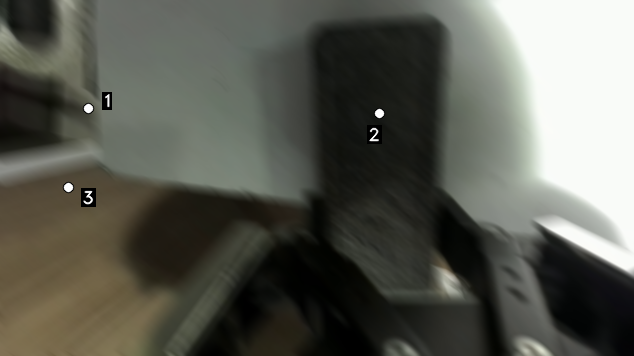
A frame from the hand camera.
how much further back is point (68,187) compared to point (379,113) Seen from the camera, point (68,187) lies further off than point (379,113) by about 0.709 meters.
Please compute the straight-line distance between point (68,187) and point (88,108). Between point (68,187) and point (88,108), the distance is 0.555 meters.
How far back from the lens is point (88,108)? Point (88,108) sits 1.286 meters from the camera.
